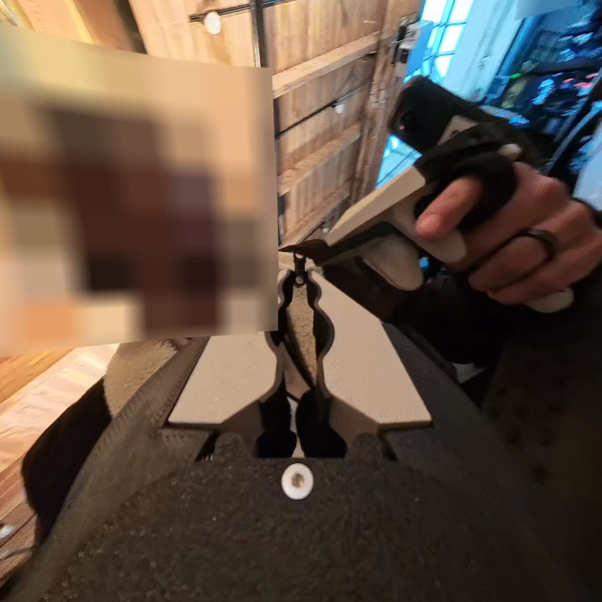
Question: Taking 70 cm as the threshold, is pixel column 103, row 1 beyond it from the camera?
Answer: Yep

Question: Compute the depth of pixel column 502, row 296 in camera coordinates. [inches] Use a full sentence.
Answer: Measured from the camera, pixel column 502, row 296 is 7.0 in away.

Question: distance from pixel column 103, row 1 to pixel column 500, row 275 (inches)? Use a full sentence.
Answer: Going straight from pixel column 103, row 1 to pixel column 500, row 275 covers 96.6 in.

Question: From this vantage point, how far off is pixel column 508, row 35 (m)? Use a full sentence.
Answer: From the lens, pixel column 508, row 35 is about 4.262 m away.

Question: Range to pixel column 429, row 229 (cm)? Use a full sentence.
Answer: Pixel column 429, row 229 sits 13.8 cm from the camera.

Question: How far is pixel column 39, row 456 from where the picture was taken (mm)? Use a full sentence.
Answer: The z-distance from the camera to pixel column 39, row 456 is 272 mm.

